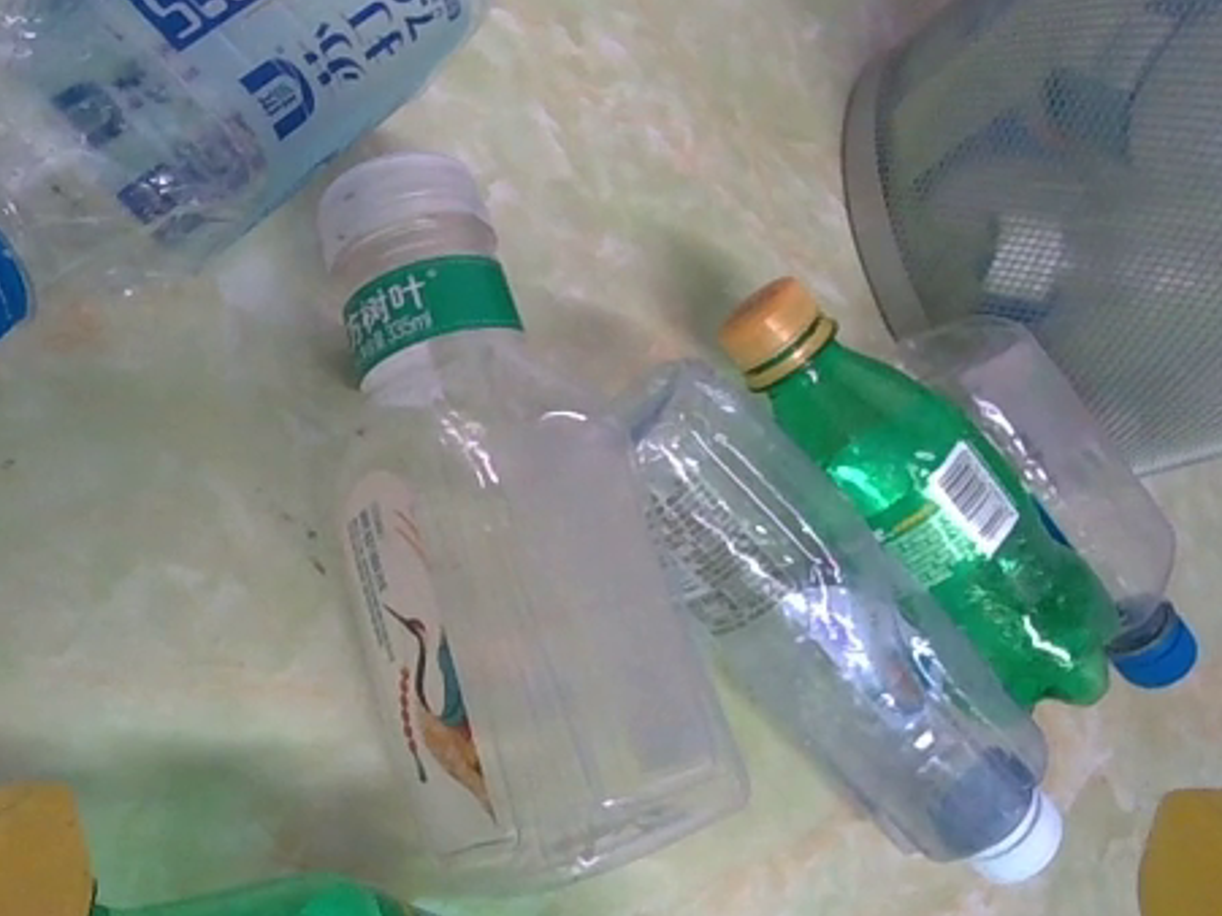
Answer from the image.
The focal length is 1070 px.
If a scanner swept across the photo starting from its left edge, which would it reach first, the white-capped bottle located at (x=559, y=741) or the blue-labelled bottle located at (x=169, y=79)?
the blue-labelled bottle

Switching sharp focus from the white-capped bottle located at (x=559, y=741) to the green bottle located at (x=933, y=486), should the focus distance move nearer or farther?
farther

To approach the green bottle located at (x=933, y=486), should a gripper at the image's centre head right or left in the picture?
right

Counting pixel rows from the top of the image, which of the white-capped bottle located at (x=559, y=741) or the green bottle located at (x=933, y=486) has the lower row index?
the green bottle

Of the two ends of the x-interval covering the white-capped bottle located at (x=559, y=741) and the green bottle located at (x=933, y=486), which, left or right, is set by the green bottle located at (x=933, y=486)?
right

